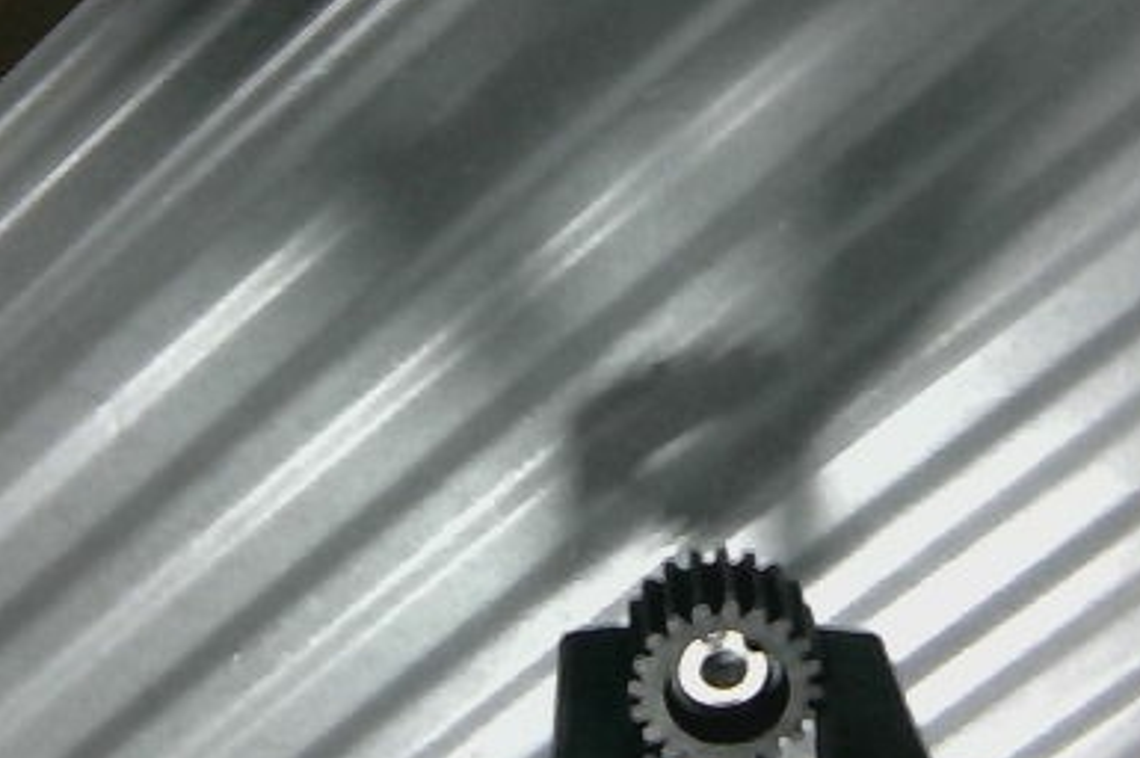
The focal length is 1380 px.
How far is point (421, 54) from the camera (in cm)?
15.7
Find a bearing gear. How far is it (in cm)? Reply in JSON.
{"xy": [726, 670], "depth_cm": 15.1}
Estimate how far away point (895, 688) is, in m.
0.141
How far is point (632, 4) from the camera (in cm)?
15.5
